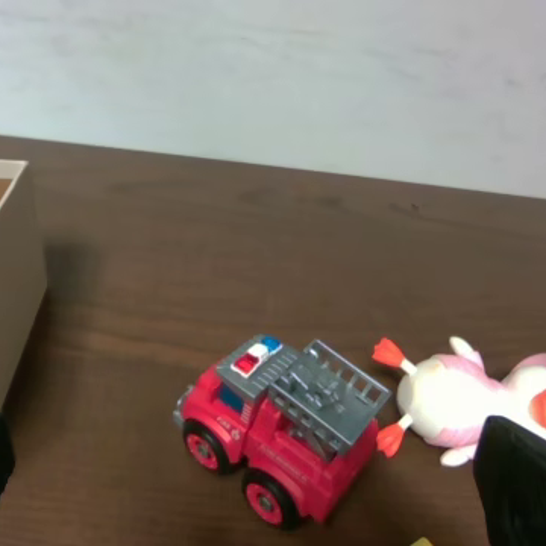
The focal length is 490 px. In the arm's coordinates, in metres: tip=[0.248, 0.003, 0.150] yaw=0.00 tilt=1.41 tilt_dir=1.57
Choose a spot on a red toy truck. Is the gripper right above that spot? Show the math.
Red toy truck: at (276, 411)
Where the gripper would land: below the picture
Gap right in the picture ≈ 0.022 m
Gap up in the picture ≈ 0.092 m
Picture right, in the arm's axes = (cos(yaw), sin(yaw)) = (cos(0.00), sin(0.00)) = (1.000, 0.000)
Picture up, in the arm's axes = (-sin(yaw), cos(yaw)) = (0.000, 1.000)
Move = gap right × picture right + gap up × picture up = 0.022 × (1.000, 0.000) + 0.092 × (0.000, 1.000) = (0.022, 0.092) m
Target = tip + move = (0.248, 0.003) + (0.022, 0.092) = (0.270, 0.095) m
Length of the move = √(0.022² + 0.092²) = 0.095 m
Lined up (within 0.02 m)? 0.095 ≥ 0.02, so no
